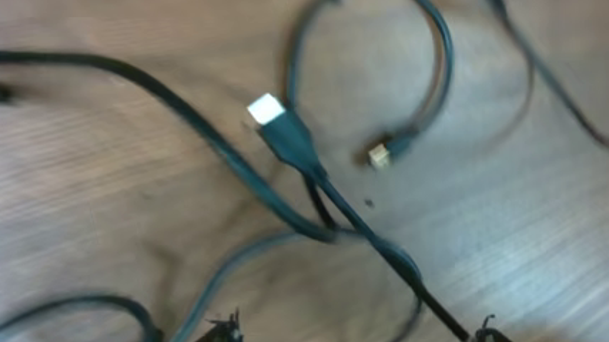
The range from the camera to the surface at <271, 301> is 27 cm.
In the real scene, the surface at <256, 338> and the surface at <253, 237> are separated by 6 cm, point to point.
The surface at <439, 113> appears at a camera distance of 31 cm.
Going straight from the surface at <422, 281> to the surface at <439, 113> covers 12 cm.
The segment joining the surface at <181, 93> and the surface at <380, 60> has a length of 12 cm.
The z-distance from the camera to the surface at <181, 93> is 25 cm.
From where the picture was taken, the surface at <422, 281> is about 32 cm away.
